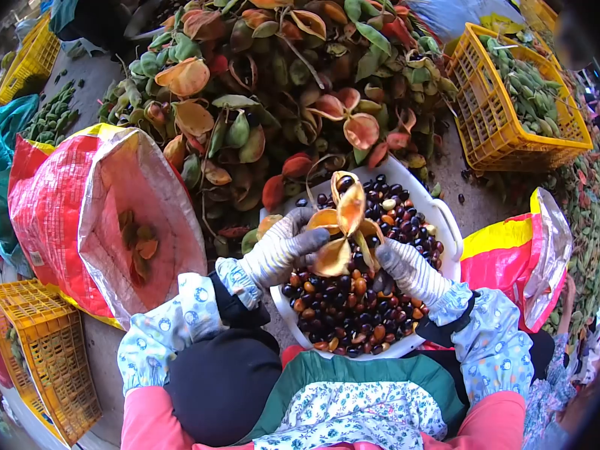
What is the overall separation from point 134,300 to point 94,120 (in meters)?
0.67

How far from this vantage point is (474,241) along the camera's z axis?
1.681 ft

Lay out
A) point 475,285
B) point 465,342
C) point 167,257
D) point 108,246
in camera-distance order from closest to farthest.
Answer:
point 465,342
point 108,246
point 475,285
point 167,257

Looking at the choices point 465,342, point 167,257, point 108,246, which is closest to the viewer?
point 465,342

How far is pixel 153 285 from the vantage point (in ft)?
1.62

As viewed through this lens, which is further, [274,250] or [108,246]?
[108,246]

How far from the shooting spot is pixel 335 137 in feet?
1.70

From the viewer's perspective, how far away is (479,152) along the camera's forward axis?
21.35 inches

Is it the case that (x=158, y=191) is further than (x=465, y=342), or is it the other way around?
(x=158, y=191)

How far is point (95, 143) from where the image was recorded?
0.36 meters

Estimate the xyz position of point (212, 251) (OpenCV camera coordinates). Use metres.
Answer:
(-0.203, 0.062, 0.511)

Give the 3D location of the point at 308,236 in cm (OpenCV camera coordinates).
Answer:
(1.0, 1.3, 27.1)

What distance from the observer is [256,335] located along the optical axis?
305 mm

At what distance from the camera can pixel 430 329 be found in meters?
0.28

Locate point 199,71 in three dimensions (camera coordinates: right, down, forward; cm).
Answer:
(-16.9, -26.5, 30.5)

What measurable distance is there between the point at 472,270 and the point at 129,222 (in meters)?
0.84

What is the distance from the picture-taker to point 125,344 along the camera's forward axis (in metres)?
0.20

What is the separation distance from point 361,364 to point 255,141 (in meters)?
0.44

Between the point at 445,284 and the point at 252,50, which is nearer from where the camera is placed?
the point at 445,284

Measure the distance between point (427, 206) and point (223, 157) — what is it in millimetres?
465

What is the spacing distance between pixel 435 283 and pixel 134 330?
0.39m

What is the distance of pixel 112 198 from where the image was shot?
346 mm

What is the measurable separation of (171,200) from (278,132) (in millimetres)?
278
